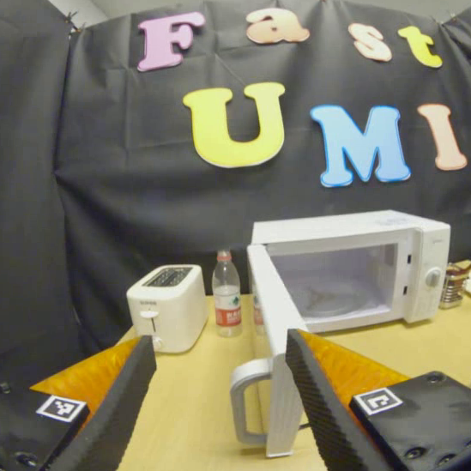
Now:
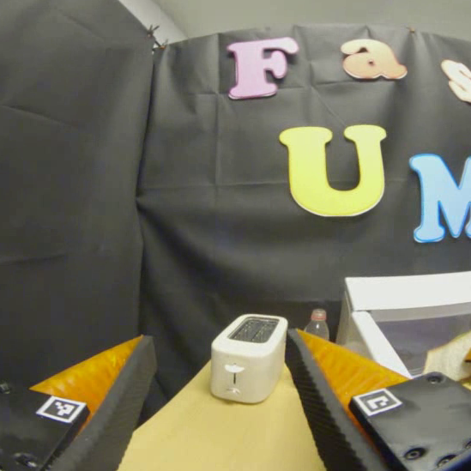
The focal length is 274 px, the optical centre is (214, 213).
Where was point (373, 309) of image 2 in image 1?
[270, 242]
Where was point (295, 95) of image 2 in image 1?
[199, 62]
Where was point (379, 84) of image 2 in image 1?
[281, 47]
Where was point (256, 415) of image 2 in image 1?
[183, 366]
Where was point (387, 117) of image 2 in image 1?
[288, 76]
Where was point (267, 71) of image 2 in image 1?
[173, 43]
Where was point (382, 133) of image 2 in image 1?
[281, 89]
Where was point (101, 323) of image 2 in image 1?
[37, 292]
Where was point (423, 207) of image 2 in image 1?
[327, 153]
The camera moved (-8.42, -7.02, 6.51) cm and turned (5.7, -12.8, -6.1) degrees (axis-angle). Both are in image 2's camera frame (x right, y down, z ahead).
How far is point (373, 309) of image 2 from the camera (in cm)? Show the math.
In image 1: (270, 242)
Lens distortion: too large to triangulate
Estimated depth ~ 41.2 cm
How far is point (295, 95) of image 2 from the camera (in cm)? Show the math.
In image 1: (199, 62)
Lens distortion: too large to triangulate
Estimated depth ~ 88.5 cm
